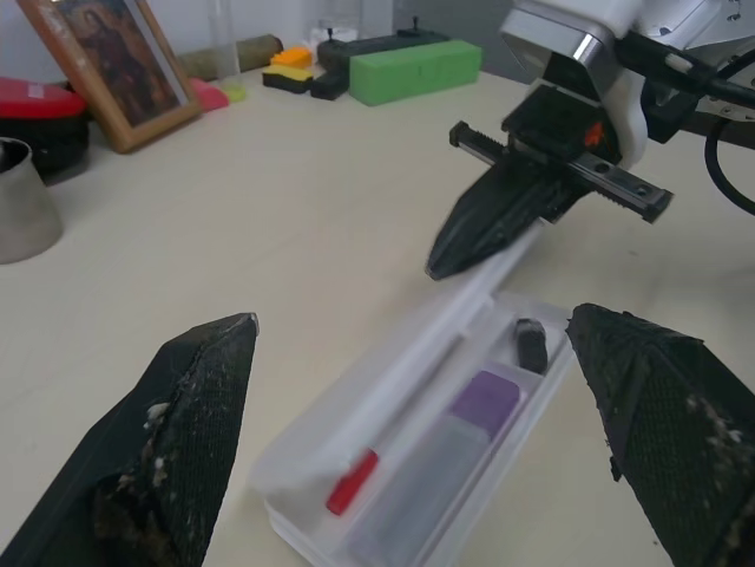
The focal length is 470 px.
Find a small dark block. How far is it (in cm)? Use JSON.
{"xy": [531, 345], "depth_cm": 27.3}
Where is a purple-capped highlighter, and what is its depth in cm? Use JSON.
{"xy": [478, 401], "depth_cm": 25.9}
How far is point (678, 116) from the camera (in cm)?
23.5
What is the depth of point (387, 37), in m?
0.777
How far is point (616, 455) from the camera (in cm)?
8.5
